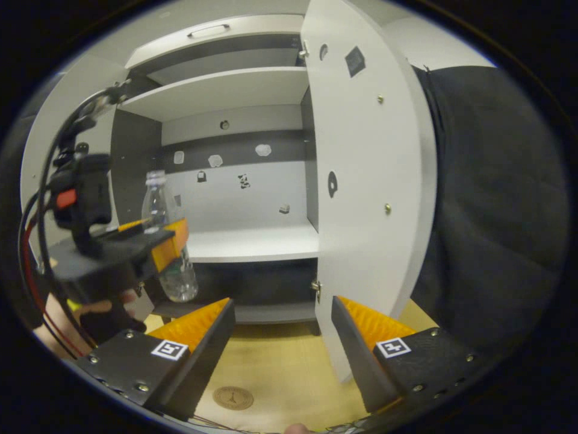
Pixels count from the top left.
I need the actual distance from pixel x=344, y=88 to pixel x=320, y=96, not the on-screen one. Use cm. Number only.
10.6
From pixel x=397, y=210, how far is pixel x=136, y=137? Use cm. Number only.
64.7
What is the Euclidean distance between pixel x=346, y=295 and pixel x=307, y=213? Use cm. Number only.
44.7
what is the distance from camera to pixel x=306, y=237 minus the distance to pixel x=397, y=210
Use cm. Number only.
34.1
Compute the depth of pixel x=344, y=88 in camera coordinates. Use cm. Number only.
16.8
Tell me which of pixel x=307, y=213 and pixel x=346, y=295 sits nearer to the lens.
pixel x=346, y=295
